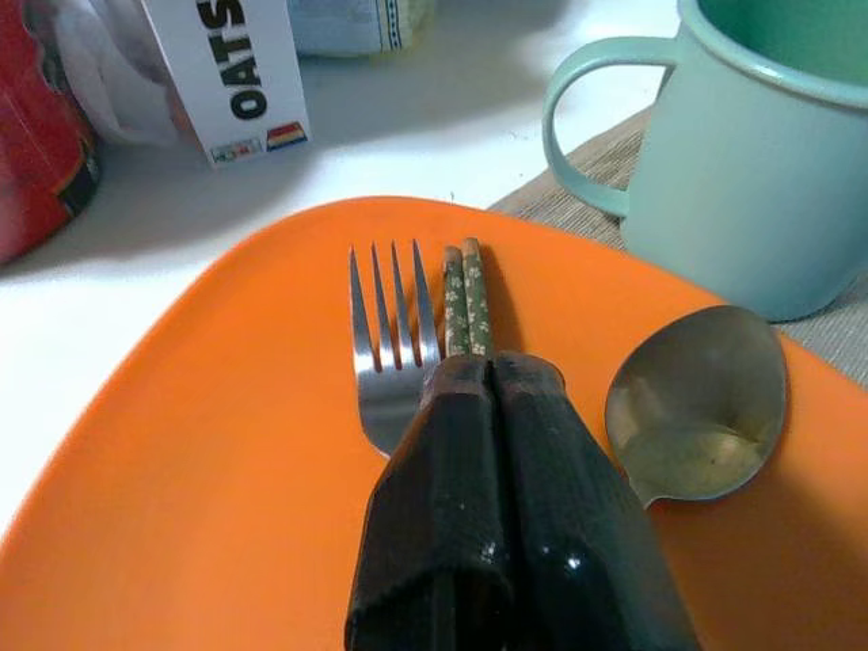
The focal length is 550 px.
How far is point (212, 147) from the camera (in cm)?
22.4
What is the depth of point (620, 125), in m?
0.237
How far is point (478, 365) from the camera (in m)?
0.100
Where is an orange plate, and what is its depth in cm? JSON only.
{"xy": [191, 521], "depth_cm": 13.7}
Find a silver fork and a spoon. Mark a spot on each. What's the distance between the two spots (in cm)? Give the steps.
Silver fork: pixel (389, 385), depth: about 15.2 cm
Spoon: pixel (697, 396), depth: about 14.8 cm
Offset in the image plane: about 8.4 cm
Depth offset = 15.2 - 14.8 = 0.4 cm
Straight-line distance = sqrt(offset in the image plane^2 + depth offset^2) = sqrt(8.4^2 + 0.4^2) = 8.4 cm
